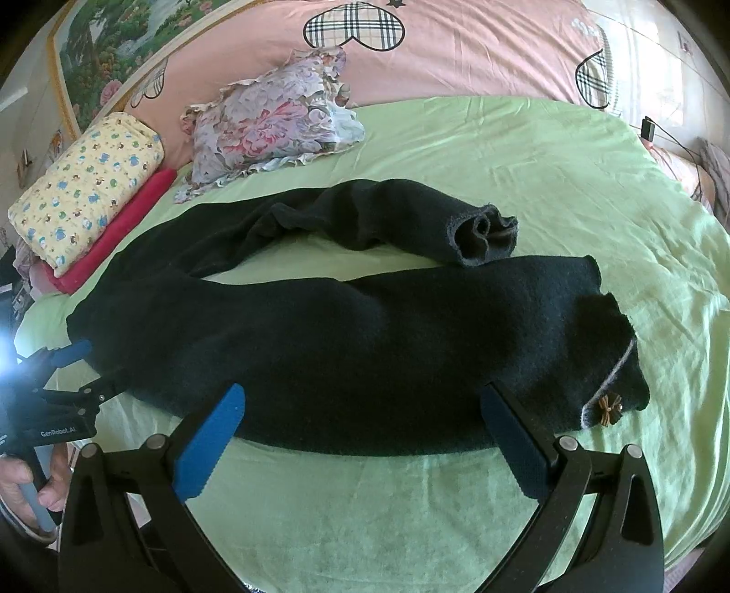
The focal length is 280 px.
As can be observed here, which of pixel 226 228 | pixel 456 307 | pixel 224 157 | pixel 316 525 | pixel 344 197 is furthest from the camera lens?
pixel 224 157

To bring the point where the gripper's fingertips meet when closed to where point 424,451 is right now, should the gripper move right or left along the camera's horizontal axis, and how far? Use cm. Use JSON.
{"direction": "right", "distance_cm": 2.7}

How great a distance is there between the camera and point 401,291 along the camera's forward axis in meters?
0.169

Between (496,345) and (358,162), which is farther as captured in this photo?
(358,162)

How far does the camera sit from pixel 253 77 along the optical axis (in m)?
0.451

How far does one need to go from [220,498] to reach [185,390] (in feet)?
0.282

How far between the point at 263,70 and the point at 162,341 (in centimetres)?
59.7

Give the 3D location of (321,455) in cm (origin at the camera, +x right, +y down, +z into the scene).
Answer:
(-2.0, 7.8, 12.4)

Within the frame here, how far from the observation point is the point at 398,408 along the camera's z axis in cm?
12.6

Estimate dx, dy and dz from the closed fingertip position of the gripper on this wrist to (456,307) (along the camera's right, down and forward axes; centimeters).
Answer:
(5.0, -3.3, 1.7)

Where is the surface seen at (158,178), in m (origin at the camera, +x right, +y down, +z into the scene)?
(-0.593, -0.354, 0.597)

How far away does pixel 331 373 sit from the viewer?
0.149 meters

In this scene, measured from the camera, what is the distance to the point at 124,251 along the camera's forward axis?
359mm

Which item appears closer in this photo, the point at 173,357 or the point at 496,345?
the point at 496,345

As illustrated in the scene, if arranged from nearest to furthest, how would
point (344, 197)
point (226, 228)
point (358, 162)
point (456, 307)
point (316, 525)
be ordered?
1. point (316, 525)
2. point (456, 307)
3. point (344, 197)
4. point (226, 228)
5. point (358, 162)

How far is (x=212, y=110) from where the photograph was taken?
48.5 centimetres

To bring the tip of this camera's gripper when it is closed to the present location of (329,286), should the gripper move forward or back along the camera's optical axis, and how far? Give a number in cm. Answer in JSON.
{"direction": "forward", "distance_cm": 6.1}

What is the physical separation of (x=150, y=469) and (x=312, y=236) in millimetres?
258

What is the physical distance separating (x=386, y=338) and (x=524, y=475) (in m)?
0.102

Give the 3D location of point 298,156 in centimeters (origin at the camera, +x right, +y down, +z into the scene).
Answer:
(-12.3, -27.5, 47.7)

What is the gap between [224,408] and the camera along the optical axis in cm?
9.1

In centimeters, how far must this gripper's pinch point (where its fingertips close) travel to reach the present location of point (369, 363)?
1.8

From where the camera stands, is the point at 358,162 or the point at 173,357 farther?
the point at 358,162

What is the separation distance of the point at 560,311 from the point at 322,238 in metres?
0.218

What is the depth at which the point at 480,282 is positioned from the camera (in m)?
0.146

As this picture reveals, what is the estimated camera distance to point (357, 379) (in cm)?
14.2

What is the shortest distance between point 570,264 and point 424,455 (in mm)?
138
